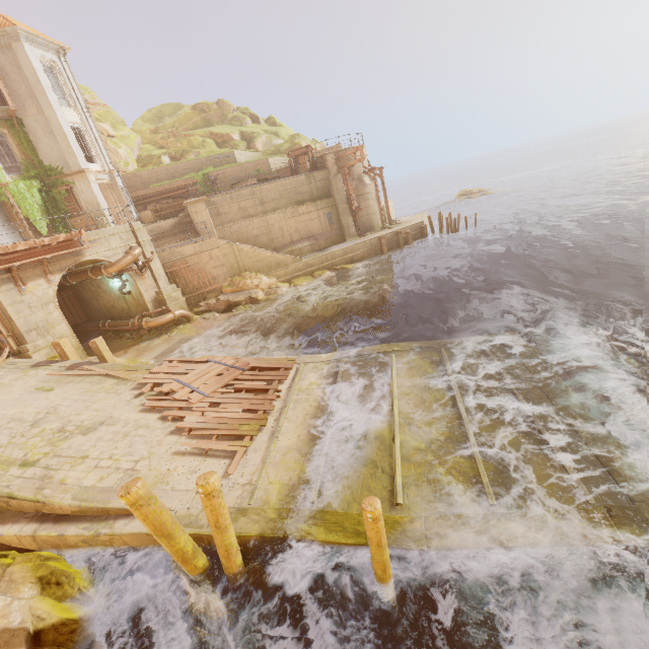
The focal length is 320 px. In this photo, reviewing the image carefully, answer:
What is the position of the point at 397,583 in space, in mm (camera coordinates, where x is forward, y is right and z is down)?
(5711, 1276, 4560)

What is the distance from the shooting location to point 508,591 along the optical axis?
17.1ft

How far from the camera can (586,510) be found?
5262 millimetres

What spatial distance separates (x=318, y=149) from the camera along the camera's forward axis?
3447cm

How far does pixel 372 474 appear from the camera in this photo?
22.3 ft

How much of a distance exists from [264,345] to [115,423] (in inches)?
311

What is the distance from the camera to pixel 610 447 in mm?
6227

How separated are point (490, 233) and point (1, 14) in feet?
124

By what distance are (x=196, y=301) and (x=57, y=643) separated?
1807 cm

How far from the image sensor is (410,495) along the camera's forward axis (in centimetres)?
618

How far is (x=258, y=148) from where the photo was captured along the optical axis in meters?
37.0

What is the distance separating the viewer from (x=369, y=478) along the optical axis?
672 centimetres

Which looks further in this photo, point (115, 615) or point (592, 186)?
point (592, 186)

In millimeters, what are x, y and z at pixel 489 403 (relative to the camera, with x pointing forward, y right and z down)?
(8094, 4110, 1960)

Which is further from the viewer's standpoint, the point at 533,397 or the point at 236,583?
the point at 533,397

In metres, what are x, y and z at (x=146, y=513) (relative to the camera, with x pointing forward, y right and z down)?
(5.05, -2.77, 2.95)

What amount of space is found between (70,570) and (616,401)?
12015 mm

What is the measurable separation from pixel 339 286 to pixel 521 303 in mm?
11100

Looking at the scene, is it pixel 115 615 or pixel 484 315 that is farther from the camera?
pixel 484 315

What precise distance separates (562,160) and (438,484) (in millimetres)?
98412

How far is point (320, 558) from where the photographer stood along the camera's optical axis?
19.3 feet

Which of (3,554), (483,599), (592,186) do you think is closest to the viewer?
(483,599)

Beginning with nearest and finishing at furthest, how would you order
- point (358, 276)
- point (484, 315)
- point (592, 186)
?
point (484, 315), point (358, 276), point (592, 186)
